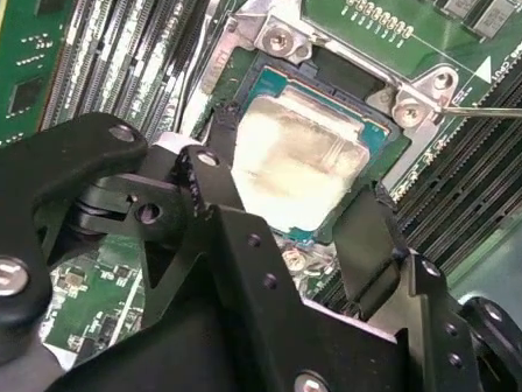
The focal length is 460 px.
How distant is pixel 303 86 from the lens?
0.458 feet

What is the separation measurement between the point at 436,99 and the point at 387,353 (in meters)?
0.09

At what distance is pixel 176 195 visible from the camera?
10.4cm

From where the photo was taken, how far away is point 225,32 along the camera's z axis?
134mm

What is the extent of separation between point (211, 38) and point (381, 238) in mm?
76

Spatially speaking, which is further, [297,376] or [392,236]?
[392,236]

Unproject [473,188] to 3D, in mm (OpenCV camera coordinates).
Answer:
(75, -3, 162)

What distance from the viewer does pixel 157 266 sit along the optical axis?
0.345ft

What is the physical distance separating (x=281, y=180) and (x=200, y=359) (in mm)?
91

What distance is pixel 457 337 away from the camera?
0.09m

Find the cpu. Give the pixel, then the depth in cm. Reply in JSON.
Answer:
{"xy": [296, 157], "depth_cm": 14.8}

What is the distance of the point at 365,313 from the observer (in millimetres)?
120

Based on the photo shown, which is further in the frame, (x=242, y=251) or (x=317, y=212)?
(x=317, y=212)

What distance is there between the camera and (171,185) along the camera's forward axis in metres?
0.10

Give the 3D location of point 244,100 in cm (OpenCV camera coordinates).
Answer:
(-0.5, -2.9, 14.3)

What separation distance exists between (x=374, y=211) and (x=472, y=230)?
0.187 feet

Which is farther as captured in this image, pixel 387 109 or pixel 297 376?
pixel 387 109

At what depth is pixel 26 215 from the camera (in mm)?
70
